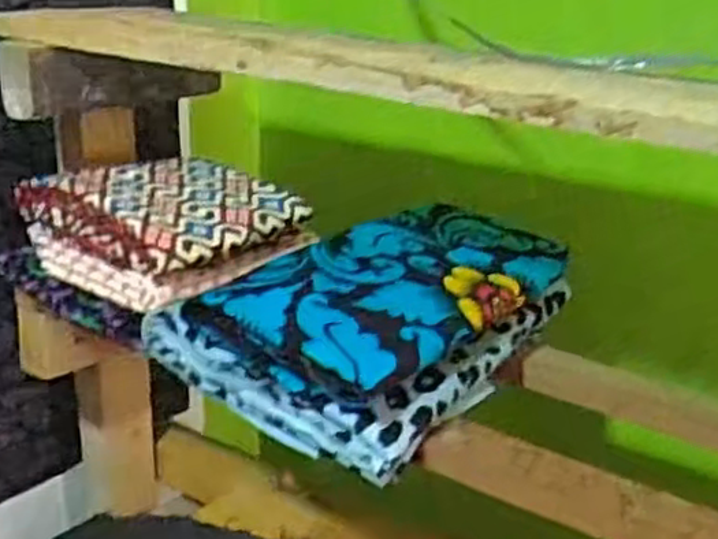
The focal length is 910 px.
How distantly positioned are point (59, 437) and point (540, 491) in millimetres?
565

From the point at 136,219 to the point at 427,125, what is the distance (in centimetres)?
39.7

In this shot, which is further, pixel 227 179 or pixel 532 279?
pixel 227 179

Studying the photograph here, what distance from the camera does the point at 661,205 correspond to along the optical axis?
38.48 inches

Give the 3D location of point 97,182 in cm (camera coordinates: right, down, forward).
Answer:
(-19.6, -6.5, 69.1)

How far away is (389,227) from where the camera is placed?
69.5cm

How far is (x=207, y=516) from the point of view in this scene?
83.6 cm

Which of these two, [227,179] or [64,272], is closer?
[64,272]

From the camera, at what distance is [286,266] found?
615mm

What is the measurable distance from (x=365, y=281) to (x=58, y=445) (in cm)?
46.7

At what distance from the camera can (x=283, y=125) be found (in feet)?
3.401

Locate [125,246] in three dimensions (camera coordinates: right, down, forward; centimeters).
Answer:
(-16.4, -1.6, 64.3)

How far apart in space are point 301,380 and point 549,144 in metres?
0.418

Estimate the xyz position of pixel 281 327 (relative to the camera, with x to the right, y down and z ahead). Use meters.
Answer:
(-0.047, 0.035, 0.552)

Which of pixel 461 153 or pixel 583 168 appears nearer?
pixel 583 168

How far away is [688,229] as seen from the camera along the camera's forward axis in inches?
37.41

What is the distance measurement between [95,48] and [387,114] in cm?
38.4

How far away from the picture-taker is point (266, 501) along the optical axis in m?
0.853

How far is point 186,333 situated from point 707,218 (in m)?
0.583

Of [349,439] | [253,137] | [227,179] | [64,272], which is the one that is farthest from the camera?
[253,137]

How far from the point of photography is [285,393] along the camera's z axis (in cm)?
55.6

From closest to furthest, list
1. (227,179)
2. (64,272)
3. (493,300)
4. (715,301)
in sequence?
(493,300)
(64,272)
(227,179)
(715,301)

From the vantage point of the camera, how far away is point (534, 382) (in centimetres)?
68.1
